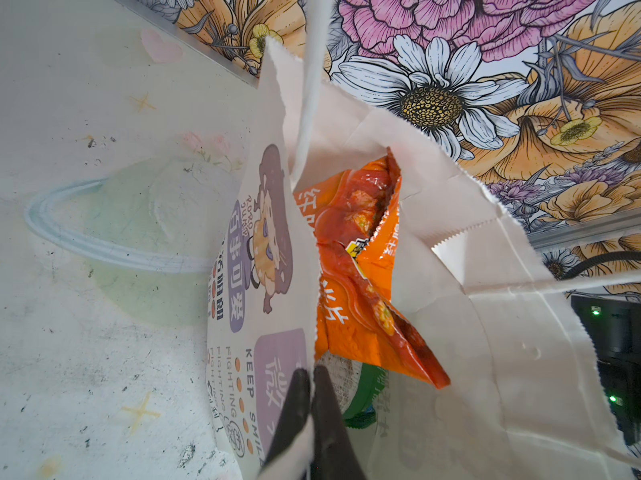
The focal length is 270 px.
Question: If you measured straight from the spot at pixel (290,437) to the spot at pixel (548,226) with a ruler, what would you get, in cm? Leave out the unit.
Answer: 91.7

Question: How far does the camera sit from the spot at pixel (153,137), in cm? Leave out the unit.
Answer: 32.3

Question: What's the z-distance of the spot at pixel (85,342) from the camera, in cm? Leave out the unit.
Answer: 24.3

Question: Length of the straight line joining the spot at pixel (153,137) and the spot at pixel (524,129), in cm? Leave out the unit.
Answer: 59.5

